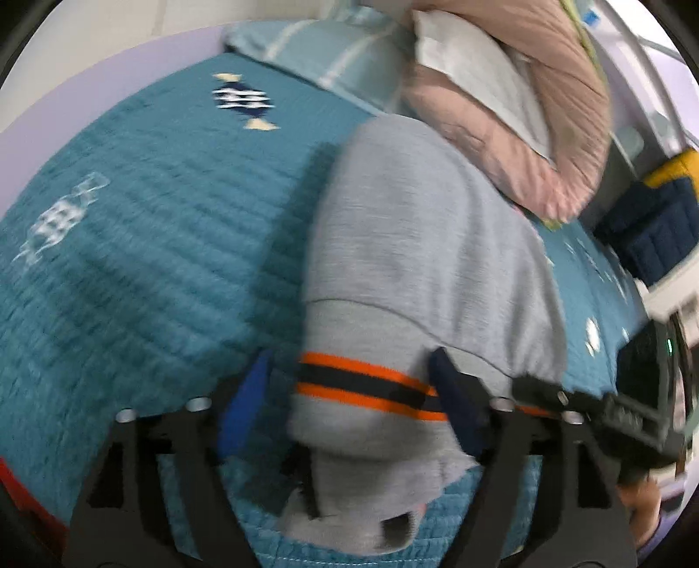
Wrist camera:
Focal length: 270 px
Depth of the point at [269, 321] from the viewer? 14.9 cm
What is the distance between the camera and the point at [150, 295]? 12.1 cm
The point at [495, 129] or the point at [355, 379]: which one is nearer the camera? The point at [355, 379]
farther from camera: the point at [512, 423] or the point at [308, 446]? The point at [308, 446]
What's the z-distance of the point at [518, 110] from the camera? 31.0 cm
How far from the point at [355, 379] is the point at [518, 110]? 47.3 cm
